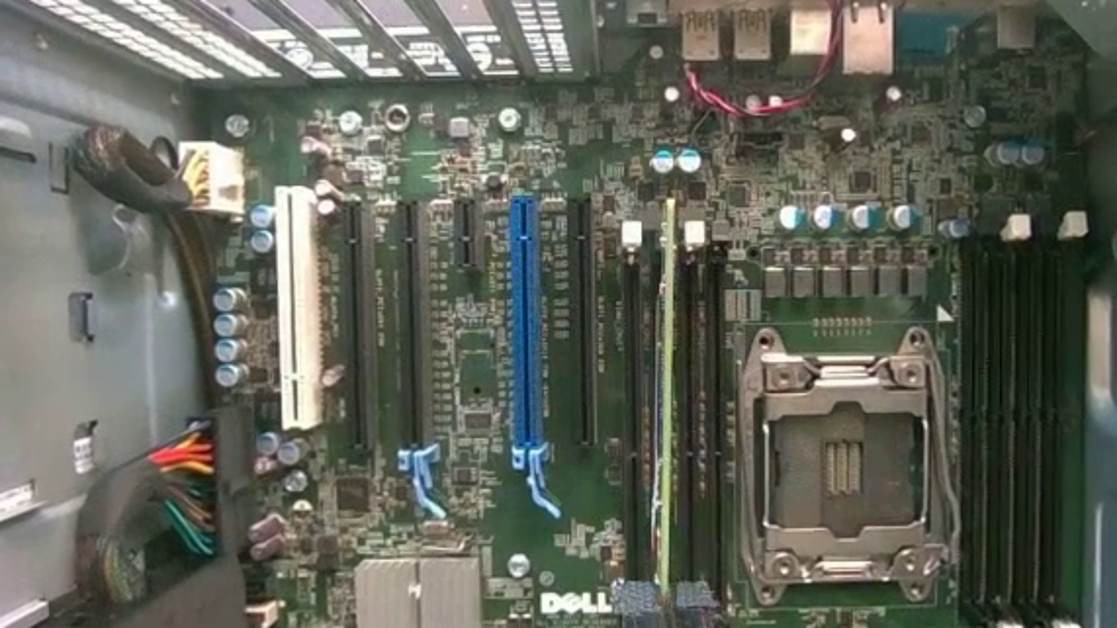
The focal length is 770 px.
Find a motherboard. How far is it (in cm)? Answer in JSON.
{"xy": [572, 341], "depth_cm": 28.3}
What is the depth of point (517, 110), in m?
0.282
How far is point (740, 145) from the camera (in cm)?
28.1
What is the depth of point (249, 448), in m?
0.278
